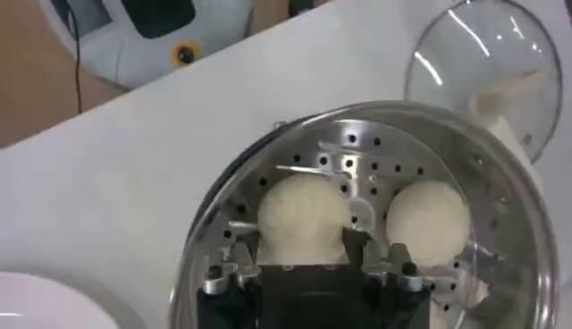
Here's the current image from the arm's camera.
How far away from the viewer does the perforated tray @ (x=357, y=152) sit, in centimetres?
I'd say 27.0 cm.
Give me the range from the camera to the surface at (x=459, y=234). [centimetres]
Somewhere near 24.5 cm.
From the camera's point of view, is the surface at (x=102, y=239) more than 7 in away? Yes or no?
yes
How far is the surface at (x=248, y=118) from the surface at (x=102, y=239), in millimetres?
It comes to 233 mm.
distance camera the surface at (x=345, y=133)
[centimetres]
Looks like 26.6 cm.
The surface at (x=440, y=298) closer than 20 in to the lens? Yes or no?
yes
